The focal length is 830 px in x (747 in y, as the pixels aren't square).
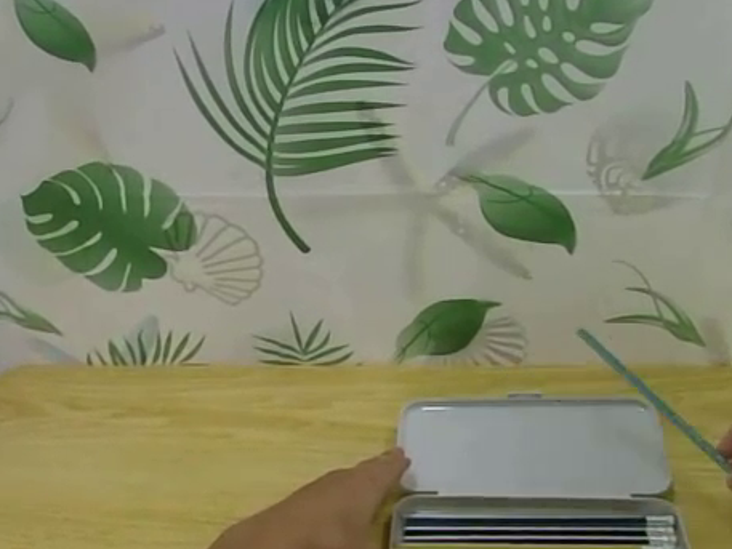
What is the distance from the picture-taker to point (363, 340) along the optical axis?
782 mm

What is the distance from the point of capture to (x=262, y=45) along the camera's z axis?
598 millimetres

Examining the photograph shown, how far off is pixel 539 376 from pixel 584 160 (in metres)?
0.240

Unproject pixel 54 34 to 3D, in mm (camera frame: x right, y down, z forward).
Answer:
(-232, -197, 605)

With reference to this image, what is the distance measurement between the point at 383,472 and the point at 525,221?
240 millimetres

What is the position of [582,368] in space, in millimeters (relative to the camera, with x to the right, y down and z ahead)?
(199, 94, 776)

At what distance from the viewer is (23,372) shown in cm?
83.6

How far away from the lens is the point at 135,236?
731 millimetres

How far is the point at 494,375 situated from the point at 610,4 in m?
0.383

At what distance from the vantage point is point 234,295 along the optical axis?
0.762 m

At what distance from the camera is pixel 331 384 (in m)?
0.777

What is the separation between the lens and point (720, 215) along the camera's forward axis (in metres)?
0.649

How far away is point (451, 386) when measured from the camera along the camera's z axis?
76.3 cm

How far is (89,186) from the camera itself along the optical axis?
0.698 meters

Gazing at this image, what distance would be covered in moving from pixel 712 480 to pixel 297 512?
0.305 meters

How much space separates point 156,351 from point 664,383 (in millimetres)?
464

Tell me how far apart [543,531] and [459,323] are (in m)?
0.207

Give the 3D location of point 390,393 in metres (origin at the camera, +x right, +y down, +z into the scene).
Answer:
(0.022, 0.113, 0.756)
